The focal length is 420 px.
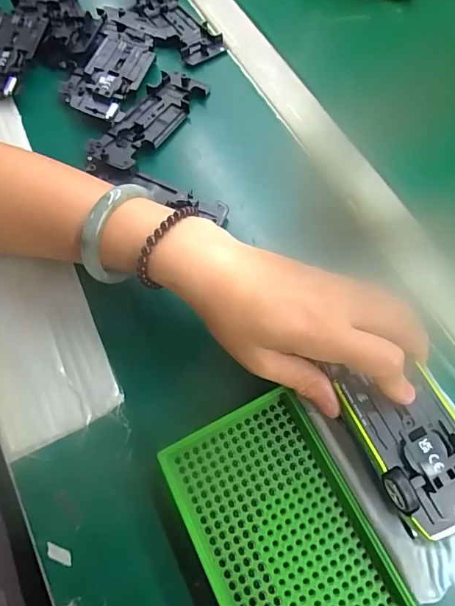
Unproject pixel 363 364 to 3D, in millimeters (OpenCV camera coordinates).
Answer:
(70, 31, 214)

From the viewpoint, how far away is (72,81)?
0.382m

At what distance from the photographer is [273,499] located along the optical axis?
0.836 ft

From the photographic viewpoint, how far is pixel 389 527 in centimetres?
23.4

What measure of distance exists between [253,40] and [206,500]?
16.44 inches

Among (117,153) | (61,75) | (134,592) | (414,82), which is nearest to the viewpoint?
(134,592)

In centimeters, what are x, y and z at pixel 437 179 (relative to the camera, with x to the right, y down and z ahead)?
(36.5, -21.5, 71.1)

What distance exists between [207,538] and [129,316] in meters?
0.151

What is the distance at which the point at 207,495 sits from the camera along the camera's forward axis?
256 millimetres

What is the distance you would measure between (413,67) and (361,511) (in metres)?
0.590

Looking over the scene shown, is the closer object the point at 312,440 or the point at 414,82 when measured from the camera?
the point at 312,440

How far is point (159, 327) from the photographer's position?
1.026ft

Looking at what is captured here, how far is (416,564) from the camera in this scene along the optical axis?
22.7 cm

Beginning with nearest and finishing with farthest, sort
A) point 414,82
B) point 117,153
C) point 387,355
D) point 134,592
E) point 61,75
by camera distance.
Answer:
point 387,355 → point 134,592 → point 117,153 → point 61,75 → point 414,82

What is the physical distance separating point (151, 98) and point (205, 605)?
0.385 metres

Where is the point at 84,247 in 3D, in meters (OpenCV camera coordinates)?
(-0.083, -0.033, 0.254)

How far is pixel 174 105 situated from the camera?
0.376 m

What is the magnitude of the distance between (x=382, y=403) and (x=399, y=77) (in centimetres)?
54.4

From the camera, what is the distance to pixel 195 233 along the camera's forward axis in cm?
24.7

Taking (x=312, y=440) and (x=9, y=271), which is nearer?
(x=312, y=440)

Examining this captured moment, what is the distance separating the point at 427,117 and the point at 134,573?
0.688m

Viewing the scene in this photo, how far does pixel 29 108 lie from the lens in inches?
14.94
